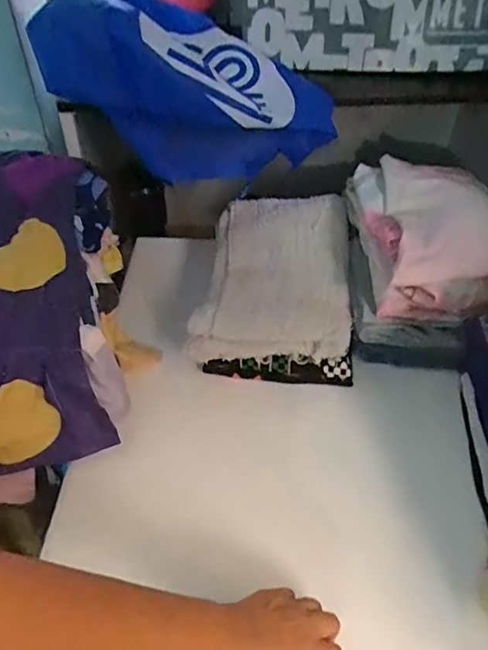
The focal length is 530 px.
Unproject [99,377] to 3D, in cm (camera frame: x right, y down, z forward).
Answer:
(-16.1, 5.9, 59.0)

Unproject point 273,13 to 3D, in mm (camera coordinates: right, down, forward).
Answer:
(46, -482, 820)

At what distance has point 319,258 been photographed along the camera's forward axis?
74.3 centimetres

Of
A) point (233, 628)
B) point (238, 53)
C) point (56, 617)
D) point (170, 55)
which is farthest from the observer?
point (238, 53)

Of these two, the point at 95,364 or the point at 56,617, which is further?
the point at 95,364

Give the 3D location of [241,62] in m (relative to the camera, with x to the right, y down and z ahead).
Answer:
(-0.004, -0.380, 0.767)

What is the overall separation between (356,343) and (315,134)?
0.356 meters

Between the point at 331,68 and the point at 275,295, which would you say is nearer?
the point at 275,295

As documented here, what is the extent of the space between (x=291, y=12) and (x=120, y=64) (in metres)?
0.289

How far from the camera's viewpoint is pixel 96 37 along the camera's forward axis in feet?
2.295

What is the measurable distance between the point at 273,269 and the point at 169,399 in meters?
0.227

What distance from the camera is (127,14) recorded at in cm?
66.0

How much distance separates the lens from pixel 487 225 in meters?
0.671

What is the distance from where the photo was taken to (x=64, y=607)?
12.30 inches

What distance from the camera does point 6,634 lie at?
0.936 feet

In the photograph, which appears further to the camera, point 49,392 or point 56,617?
point 49,392

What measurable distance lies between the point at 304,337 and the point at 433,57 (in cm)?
52.8

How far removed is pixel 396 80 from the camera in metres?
0.867

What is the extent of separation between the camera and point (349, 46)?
84.0 centimetres

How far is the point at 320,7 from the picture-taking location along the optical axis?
81.2 cm

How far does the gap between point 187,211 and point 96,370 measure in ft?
2.045

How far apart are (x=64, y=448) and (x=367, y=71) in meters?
0.733

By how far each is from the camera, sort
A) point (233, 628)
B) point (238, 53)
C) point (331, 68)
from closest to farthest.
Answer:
point (233, 628), point (238, 53), point (331, 68)
